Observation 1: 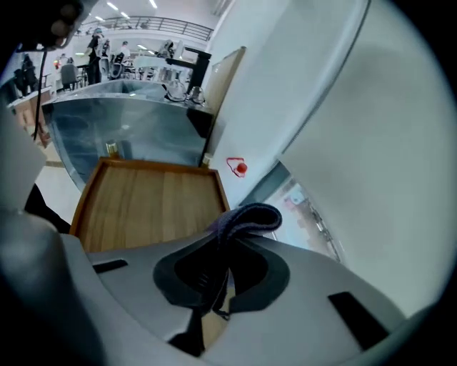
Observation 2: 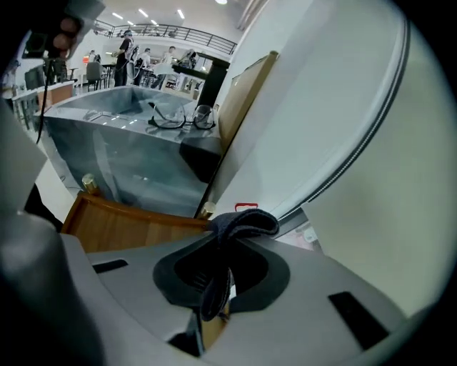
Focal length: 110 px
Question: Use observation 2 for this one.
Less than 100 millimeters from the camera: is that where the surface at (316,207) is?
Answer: no

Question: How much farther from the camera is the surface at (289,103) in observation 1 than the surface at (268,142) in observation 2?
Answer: 90 millimeters

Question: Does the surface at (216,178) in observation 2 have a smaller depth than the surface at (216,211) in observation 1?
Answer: no

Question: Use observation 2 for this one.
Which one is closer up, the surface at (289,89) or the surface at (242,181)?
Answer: the surface at (289,89)

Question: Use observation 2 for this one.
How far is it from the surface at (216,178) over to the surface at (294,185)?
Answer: 197 millimeters

